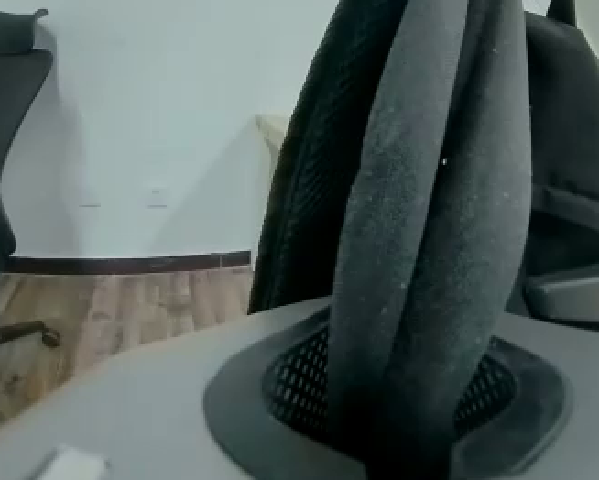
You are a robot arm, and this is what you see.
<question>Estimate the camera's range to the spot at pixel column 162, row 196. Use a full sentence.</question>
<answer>The estimated depth of the spot at pixel column 162, row 196 from the camera is 1154 mm.</answer>
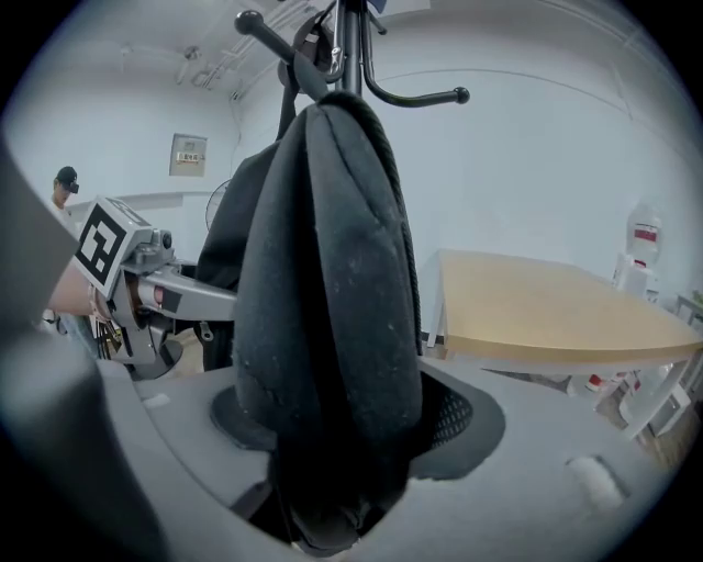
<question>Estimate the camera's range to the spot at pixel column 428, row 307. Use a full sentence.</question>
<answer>The estimated depth of the spot at pixel column 428, row 307 from the camera is 1134 mm.</answer>
